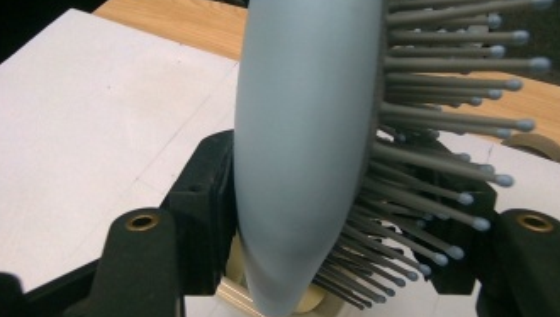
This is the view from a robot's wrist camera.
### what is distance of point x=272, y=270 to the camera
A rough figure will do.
Point x=272, y=270 sits about 8 cm away.

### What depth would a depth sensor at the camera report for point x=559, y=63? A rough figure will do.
About 115 cm from the camera.

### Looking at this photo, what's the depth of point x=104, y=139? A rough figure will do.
Depth: 34 cm.

